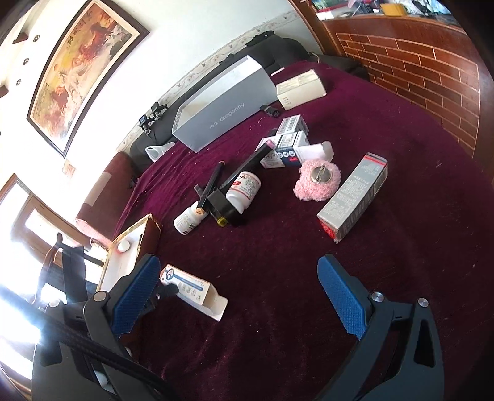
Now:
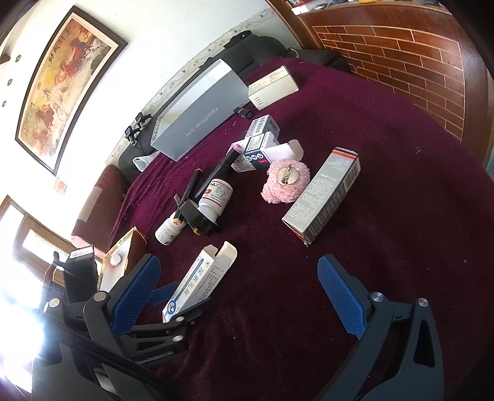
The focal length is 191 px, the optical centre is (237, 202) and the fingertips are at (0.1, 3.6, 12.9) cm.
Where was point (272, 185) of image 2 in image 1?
[306, 182]
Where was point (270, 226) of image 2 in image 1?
[299, 221]
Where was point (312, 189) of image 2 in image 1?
[346, 189]
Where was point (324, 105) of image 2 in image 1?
[352, 111]
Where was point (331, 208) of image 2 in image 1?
[361, 209]
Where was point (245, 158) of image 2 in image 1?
[276, 154]
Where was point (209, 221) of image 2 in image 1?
[237, 213]
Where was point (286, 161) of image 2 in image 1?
[319, 161]
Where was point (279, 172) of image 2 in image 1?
[313, 171]
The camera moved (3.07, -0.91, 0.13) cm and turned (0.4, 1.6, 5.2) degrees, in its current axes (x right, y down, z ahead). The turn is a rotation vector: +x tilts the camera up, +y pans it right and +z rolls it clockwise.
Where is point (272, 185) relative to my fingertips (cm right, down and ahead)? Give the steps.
Same point in image 1: (306, 182)
Lens distortion: too large to triangulate
Depth ≈ 20.3 cm
Right of the camera = (x - centre x) × depth / focal length = (272 - 237) × 20.3 / 191 = 3.7 cm
Down from the camera = (y - centre y) × depth / focal length = (185 - 202) × 20.3 / 191 = -1.8 cm
From the fingertips = (right, down, depth) - fingertips = (3.7, -1.8, 20.3) - (0.1, 3.6, 12.9) = (3.6, -5.4, 7.4) cm
Would closing now pinch that exact spot? no
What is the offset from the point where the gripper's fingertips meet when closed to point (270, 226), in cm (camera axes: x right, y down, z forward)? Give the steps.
Same point in image 1: (299, 221)
Lens distortion: too large to triangulate
Depth ≈ 20.9 cm
Right of the camera = (x - centre x) × depth / focal length = (270 - 237) × 20.9 / 191 = 3.6 cm
Down from the camera = (y - centre y) × depth / focal length = (226 - 202) × 20.9 / 191 = 2.6 cm
From the fingertips = (right, down, depth) - fingertips = (3.6, 2.6, 20.9) - (0.1, 3.6, 12.9) = (3.5, -1.0, 8.0) cm
Would closing now pinch that exact spot? no
